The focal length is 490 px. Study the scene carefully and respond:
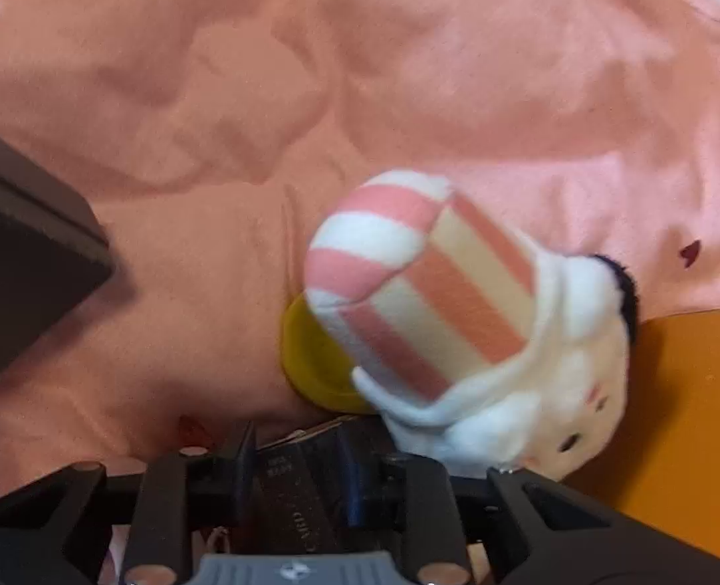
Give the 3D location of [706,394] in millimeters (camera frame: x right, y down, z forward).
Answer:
(112, 30, 129)

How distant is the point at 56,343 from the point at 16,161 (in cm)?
7.9

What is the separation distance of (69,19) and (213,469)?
0.15 metres

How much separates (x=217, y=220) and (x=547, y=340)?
0.418 ft

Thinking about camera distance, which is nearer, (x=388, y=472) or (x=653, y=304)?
(x=388, y=472)

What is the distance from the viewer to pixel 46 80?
133 millimetres

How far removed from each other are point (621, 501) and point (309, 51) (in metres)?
0.20

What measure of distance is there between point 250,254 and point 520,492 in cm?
13.5

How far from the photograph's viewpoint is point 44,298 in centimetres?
11.3

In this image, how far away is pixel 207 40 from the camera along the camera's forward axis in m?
0.17

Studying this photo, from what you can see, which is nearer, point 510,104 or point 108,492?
point 108,492

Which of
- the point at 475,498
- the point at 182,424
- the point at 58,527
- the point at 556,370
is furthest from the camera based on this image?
the point at 182,424

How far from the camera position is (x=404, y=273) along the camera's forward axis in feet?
0.34

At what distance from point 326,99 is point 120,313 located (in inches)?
4.55

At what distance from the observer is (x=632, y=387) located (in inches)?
6.75

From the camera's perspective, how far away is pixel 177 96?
17.3 centimetres

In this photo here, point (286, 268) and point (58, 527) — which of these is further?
point (286, 268)

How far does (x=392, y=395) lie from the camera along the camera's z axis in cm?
11.9

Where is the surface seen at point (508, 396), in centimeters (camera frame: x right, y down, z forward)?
(3.6, 2.4, 11.3)

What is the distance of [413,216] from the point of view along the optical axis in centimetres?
10.5

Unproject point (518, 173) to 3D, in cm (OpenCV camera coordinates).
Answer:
(6.4, -4.7, 18.9)

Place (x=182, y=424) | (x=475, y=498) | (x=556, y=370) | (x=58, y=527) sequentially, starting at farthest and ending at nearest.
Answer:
(x=182, y=424) > (x=556, y=370) > (x=475, y=498) > (x=58, y=527)

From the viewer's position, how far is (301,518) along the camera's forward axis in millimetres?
128
